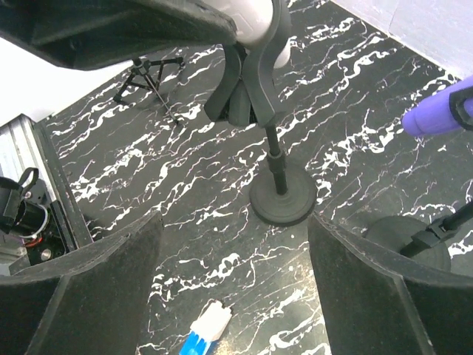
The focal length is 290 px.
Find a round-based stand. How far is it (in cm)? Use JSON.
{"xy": [286, 210], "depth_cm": 46.9}
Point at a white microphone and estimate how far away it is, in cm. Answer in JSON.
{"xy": [252, 15], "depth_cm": 15.8}
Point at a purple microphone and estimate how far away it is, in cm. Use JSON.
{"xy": [446, 111], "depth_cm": 19.8}
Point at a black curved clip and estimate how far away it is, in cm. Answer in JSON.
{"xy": [245, 100], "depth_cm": 19.6}
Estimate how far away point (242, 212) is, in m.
0.488
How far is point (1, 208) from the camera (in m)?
0.445
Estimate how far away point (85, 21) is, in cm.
10.7
